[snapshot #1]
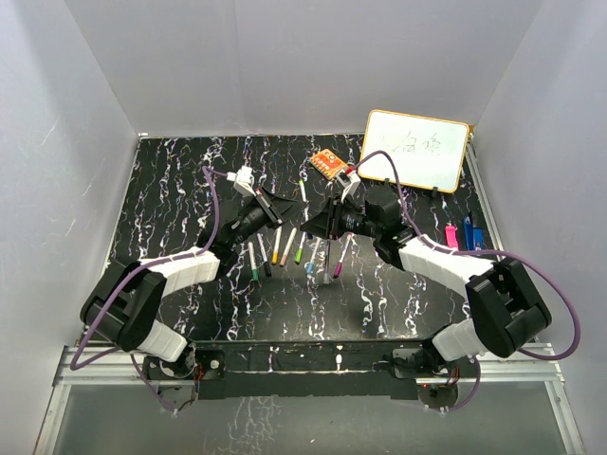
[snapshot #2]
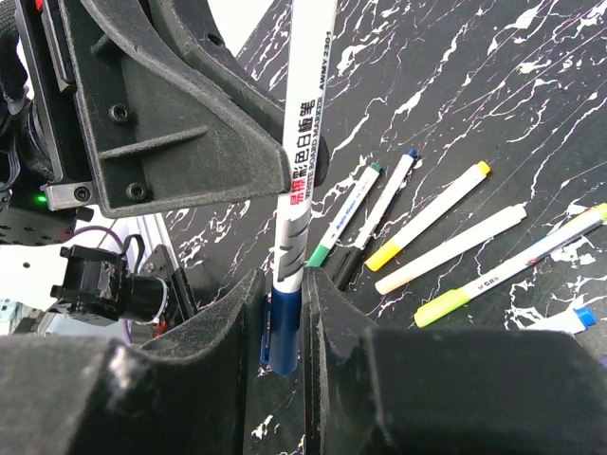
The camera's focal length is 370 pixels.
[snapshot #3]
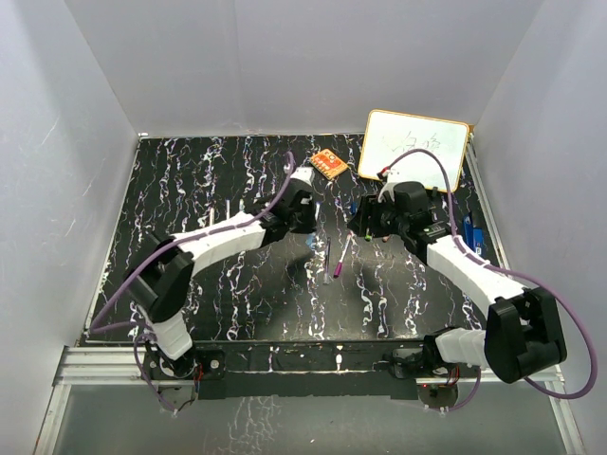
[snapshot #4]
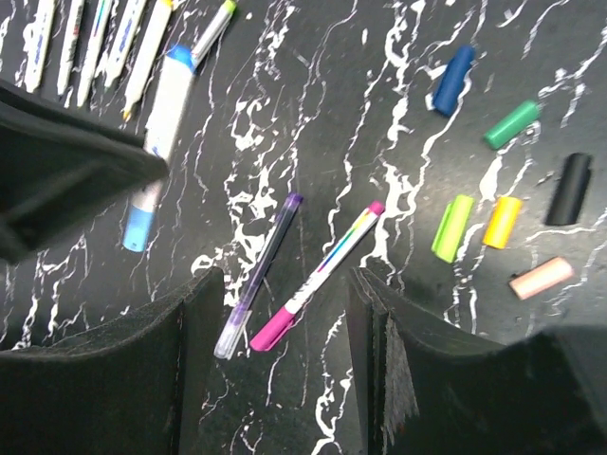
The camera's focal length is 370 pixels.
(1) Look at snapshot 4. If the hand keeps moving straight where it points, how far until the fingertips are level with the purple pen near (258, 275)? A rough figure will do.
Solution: 0.07 m along the approach axis.
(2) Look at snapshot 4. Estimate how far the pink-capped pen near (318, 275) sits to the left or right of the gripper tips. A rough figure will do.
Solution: That's 0.02 m to the right.
